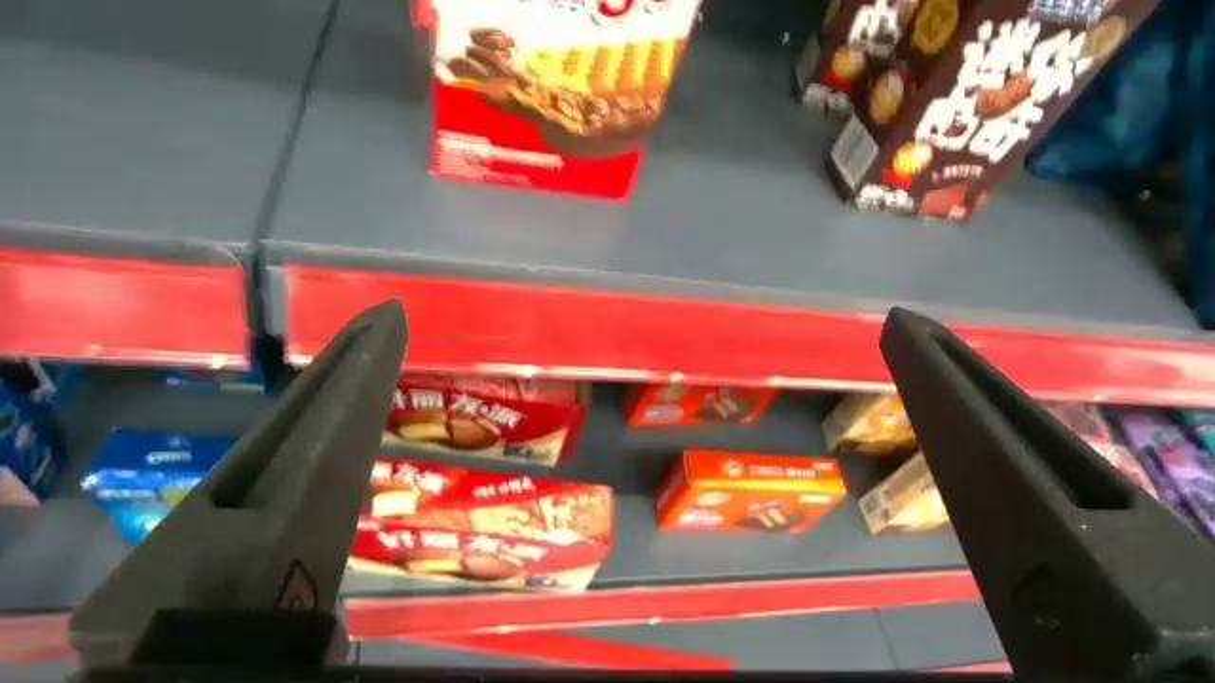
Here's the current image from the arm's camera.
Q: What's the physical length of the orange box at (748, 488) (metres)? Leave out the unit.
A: 0.195
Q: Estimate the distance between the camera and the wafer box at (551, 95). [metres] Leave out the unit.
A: 0.272
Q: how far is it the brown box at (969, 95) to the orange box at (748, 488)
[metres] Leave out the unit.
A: 0.408
